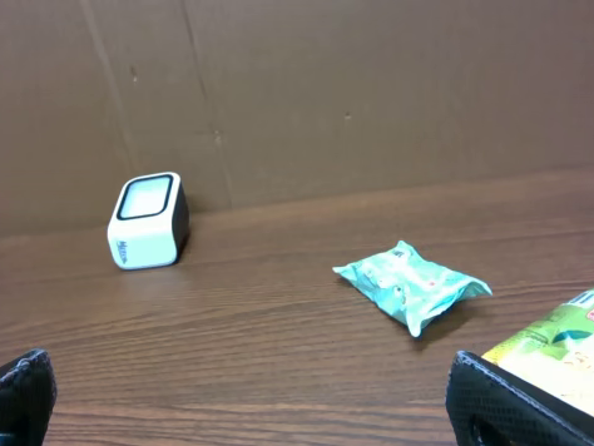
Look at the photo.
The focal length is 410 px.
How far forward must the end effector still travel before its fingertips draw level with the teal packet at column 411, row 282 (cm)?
Approximately 23.4 cm.
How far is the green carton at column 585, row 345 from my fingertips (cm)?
Approximately 25.7 cm.
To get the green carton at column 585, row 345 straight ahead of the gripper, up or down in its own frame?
Down.
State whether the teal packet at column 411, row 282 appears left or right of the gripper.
Right.
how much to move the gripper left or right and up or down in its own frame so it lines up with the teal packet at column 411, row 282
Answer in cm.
Right 14.3 cm / down 12.5 cm.
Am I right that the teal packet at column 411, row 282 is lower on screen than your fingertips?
No.
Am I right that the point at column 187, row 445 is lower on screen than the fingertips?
Yes.
